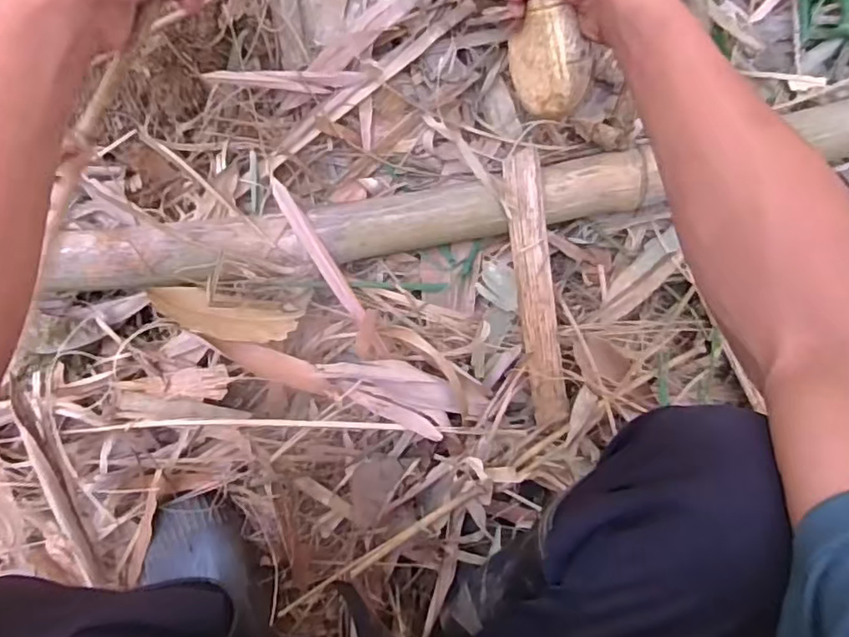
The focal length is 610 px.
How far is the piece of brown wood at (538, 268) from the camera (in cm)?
60.0
